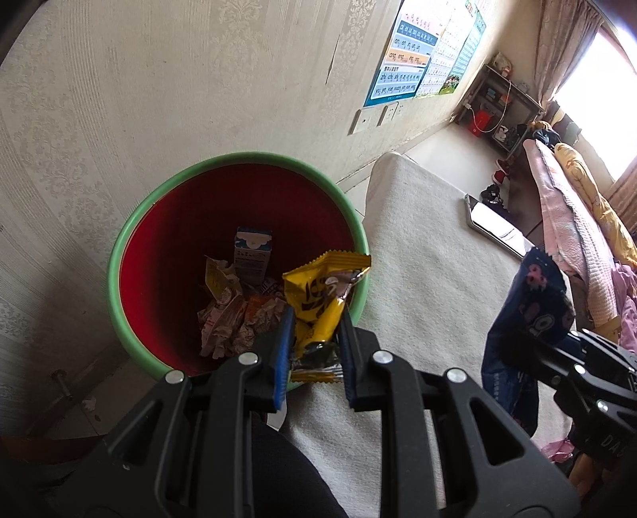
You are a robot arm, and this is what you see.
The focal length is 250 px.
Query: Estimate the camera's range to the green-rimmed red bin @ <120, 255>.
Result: 172 mm
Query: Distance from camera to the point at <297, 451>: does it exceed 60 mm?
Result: Yes
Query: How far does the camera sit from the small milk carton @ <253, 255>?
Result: 334 mm
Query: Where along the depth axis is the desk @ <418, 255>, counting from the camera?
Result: 275 mm
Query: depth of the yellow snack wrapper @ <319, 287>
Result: 125 mm
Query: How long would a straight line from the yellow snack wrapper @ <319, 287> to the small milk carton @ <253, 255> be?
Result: 228 mm
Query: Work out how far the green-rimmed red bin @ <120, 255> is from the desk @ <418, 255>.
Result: 319 mm
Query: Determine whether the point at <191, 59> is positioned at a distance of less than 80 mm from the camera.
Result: No
